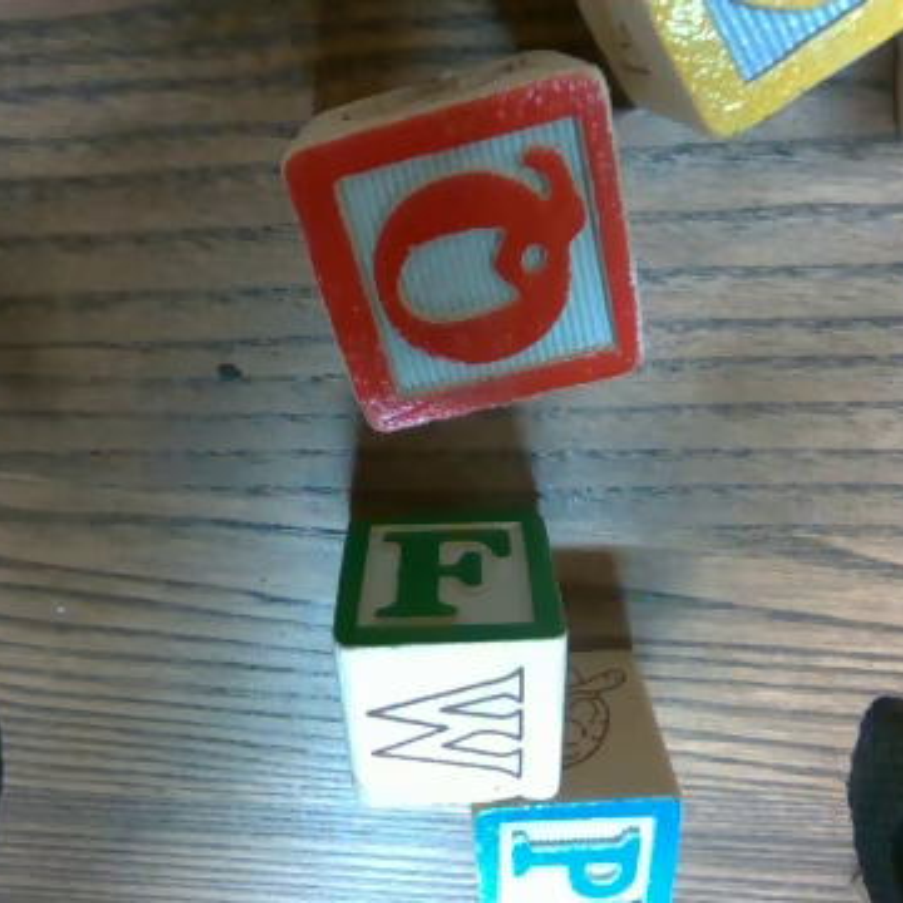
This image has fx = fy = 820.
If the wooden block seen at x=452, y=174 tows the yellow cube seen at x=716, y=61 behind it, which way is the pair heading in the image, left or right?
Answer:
left
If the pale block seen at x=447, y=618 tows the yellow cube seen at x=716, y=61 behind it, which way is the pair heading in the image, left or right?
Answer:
left
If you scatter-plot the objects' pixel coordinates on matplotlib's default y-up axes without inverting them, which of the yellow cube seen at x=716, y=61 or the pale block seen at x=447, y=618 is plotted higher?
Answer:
the pale block
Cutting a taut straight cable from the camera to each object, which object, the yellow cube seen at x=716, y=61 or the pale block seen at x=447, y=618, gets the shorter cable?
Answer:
the yellow cube
